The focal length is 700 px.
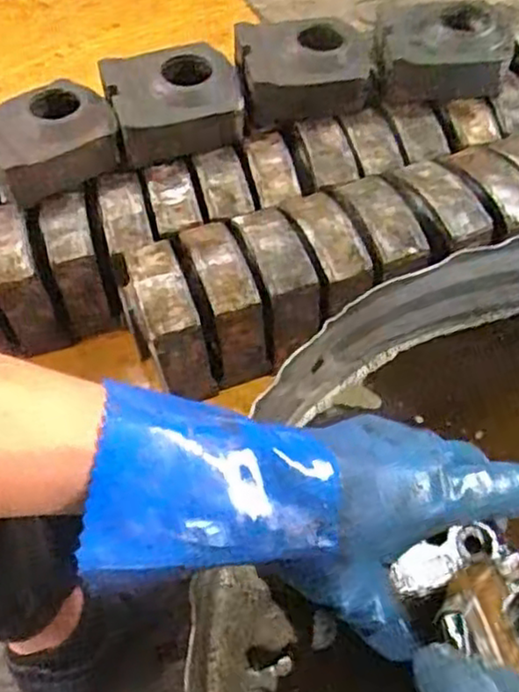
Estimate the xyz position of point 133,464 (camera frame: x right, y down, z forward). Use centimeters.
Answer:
(-5.6, 5.3, 31.1)

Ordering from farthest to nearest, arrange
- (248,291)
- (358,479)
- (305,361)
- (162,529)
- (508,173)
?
1. (508,173)
2. (248,291)
3. (305,361)
4. (358,479)
5. (162,529)

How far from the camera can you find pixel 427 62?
41.18 inches

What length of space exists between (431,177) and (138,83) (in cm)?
44.1

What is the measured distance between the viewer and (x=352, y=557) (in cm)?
34.0

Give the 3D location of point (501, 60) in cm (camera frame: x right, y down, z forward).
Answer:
(34.9, -41.1, 102.7)

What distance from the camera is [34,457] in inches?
11.90

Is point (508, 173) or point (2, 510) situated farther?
point (508, 173)

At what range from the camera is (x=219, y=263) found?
2.976 ft

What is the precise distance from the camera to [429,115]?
3.480 ft

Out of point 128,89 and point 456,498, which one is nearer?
point 456,498

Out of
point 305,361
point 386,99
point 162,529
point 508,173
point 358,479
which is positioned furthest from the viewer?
point 386,99

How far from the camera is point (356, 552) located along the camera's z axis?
1.117ft

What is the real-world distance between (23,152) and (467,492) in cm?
80.7

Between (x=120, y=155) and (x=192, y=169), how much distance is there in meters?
0.106

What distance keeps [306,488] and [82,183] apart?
815 millimetres

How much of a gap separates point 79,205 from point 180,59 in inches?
10.55

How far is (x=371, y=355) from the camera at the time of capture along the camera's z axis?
0.605 metres

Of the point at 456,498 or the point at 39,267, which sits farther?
the point at 39,267

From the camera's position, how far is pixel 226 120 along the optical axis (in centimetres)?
102.4

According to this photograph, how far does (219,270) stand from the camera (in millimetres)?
899

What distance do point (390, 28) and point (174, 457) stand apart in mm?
943

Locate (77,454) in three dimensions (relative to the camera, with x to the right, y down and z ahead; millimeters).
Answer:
(-80, 48, 308)
